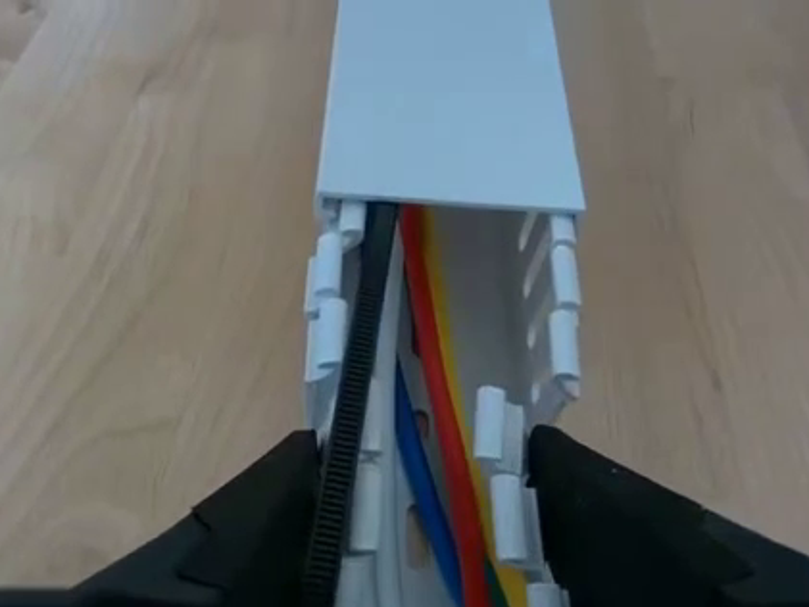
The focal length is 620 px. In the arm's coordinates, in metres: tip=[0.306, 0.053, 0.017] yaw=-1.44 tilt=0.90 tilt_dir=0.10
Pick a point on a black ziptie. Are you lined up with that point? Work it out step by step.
Black ziptie: pixel (356, 365)
Where the gripper would land if lowered vertically: (426, 490)
Error right in the picture ≈ -0.015 m
Error up in the picture ≈ 0.010 m
Picture right, in the arm's axes = (cos(yaw), sin(yaw)) = (cos(-1.44), sin(-1.44)) = (0.130, -0.991)
Picture up, in the arm's axes = (-sin(yaw), cos(yaw)) = (0.991, 0.130)
Move = error right × picture right + error up × picture up = -0.015 × (0.130, -0.991) + 0.010 × (0.991, 0.130) = (0.008, 0.016) m
New position = tip + move = (0.306, 0.053) + (0.008, 0.016) = (0.314, 0.069) m
Distance to move = √(0.008² + 0.016²) = 0.018 m
Lined up (within 0.02 m)? 0.018 < 0.02, so yes
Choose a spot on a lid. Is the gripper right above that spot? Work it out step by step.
Lid: pixel (450, 97)
Where the gripper would land if lowered vertically: (426, 490)
Error right in the picture ≈ 0.003 m
Error up in the picture ≈ 0.066 m
Picture right, in the arm's axes = (cos(yaw), sin(yaw)) = (cos(-1.44), sin(-1.44)) = (0.130, -0.991)
Picture up, in the arm's axes = (-sin(yaw), cos(yaw)) = (0.991, 0.130)
Move = error right × picture right + error up × picture up = 0.003 × (0.130, -0.991) + 0.066 × (0.991, 0.130) = (0.066, 0.006) m
New position = tip + move = (0.306, 0.053) + (0.066, 0.006) = (0.372, 0.059) m
Distance to move = √(0.066² + 0.006²) = 0.066 m
Lined up (within 0.02 m)? 0.066 ≥ 0.02, so no
